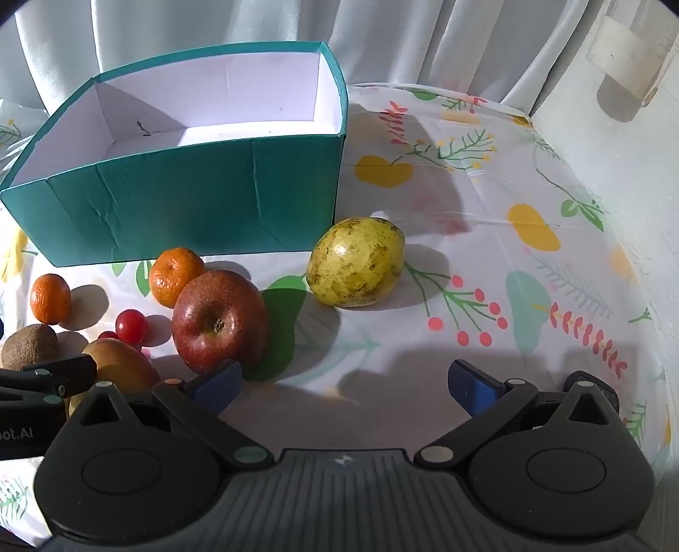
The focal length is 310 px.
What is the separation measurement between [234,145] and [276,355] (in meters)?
0.137

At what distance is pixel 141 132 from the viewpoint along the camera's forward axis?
31.4 cm

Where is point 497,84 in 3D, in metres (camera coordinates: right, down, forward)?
(0.267, -0.350, 0.419)

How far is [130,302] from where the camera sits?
214 millimetres

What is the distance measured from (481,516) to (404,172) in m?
0.328

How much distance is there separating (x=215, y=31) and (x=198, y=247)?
34.5cm

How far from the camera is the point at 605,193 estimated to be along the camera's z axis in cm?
34.0

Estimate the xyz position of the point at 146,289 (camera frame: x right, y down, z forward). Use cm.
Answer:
(-15.9, 0.3, 22.1)

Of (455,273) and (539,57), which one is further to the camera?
(539,57)

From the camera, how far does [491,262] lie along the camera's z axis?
274mm

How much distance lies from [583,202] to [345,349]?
1.351 ft

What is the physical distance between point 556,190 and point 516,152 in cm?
8.2

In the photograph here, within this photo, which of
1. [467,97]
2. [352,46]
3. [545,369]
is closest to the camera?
[545,369]

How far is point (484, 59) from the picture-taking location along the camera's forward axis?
37.6cm

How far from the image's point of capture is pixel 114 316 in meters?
0.205

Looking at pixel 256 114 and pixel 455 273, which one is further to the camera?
pixel 256 114

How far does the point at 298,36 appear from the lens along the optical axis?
33.7cm

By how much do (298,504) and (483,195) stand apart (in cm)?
35.3

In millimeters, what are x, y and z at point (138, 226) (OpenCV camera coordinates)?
(-149, -44, 193)

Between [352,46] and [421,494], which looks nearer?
[421,494]

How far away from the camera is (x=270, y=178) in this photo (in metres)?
0.183

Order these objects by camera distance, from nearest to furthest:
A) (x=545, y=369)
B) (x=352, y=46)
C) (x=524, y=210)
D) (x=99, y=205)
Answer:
(x=99, y=205) < (x=545, y=369) < (x=524, y=210) < (x=352, y=46)

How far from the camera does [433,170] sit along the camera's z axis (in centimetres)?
32.8
